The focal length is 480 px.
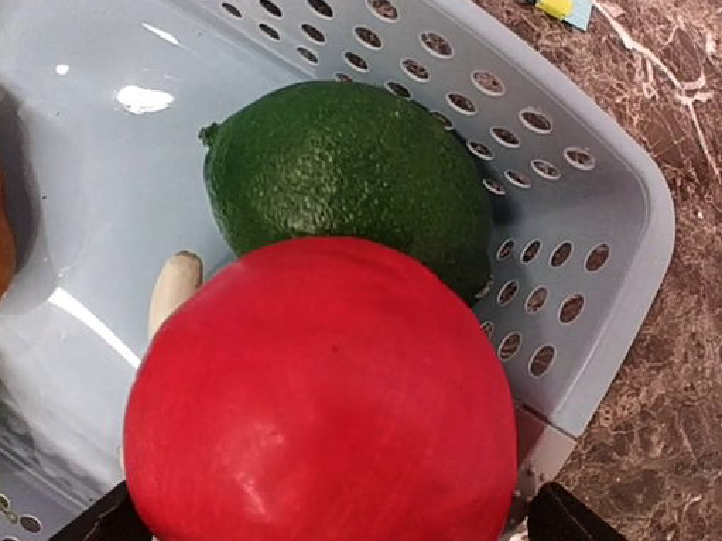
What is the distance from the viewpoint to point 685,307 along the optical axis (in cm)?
20.2

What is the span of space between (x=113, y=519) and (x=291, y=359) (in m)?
0.051

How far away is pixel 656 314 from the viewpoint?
19.8 cm

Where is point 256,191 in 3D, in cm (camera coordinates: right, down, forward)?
(-2.5, -1.9, 11.3)

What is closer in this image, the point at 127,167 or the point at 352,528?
the point at 352,528

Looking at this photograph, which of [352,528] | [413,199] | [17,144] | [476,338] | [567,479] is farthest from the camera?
[567,479]

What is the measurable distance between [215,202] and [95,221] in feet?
0.199

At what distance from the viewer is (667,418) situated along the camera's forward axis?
204mm

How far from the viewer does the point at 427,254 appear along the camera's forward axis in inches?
4.66

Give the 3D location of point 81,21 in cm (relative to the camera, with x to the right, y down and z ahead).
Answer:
(-10.4, -9.4, 14.4)

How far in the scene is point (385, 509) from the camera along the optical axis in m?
0.064

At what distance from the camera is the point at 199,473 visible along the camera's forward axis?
6.5 centimetres

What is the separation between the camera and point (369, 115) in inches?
4.47

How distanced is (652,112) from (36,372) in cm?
28.7

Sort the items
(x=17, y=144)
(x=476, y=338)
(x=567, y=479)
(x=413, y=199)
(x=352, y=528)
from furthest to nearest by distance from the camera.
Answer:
(x=567, y=479), (x=17, y=144), (x=413, y=199), (x=476, y=338), (x=352, y=528)

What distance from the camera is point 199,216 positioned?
157 millimetres

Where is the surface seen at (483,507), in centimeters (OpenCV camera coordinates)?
(2.1, 4.0, 7.3)

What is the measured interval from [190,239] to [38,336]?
0.229 ft

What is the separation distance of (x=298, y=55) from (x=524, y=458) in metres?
0.133

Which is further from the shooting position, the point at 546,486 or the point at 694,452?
the point at 694,452

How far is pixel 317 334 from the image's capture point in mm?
71

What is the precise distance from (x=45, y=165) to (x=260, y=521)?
0.150 meters
